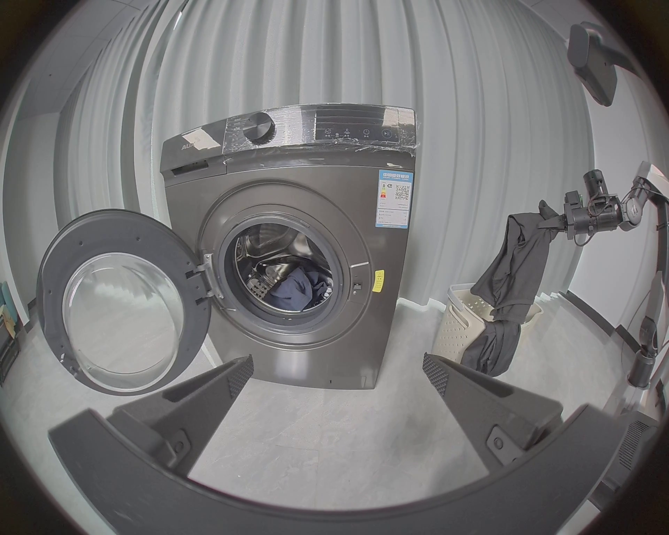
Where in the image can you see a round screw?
[496, 442]

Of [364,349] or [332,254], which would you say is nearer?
[332,254]

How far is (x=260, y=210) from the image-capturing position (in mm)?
362

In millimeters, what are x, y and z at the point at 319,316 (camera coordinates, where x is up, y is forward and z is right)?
(-130, 458, -40)

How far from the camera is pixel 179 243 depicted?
33.5 centimetres

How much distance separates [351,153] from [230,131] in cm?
25.4

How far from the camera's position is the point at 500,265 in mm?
381

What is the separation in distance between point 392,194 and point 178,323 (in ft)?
1.91

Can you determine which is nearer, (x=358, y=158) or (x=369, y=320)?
(x=358, y=158)

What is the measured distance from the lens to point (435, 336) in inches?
33.48

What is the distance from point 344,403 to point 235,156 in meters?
0.80

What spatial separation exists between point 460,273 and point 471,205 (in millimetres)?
414

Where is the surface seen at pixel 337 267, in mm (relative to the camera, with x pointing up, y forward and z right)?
(-1, 397, 6)

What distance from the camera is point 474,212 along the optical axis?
0.81 meters

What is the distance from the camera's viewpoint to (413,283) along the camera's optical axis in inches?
42.04

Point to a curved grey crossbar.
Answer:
[335, 525]

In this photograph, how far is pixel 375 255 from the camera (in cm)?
37.7

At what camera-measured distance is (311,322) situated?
1.532 ft

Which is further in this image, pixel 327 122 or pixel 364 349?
pixel 364 349
